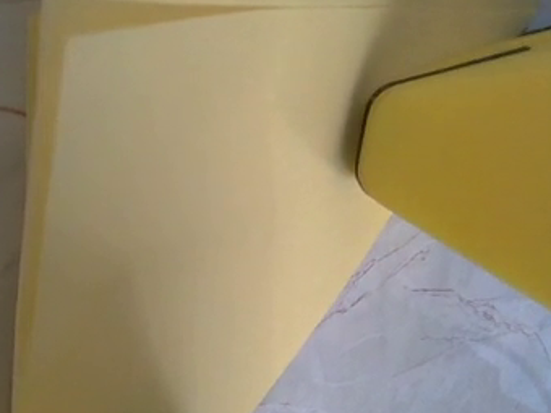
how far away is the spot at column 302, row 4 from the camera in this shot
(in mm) Its depth is about 80 millimeters.
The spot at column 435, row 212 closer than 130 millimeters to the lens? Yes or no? Yes
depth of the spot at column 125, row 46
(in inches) 2.5 inches.
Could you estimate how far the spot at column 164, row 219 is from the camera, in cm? 7.4 centimeters, roughly.
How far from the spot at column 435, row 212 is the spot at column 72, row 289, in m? 0.048 meters or so.
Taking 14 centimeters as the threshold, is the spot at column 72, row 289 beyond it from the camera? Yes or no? No
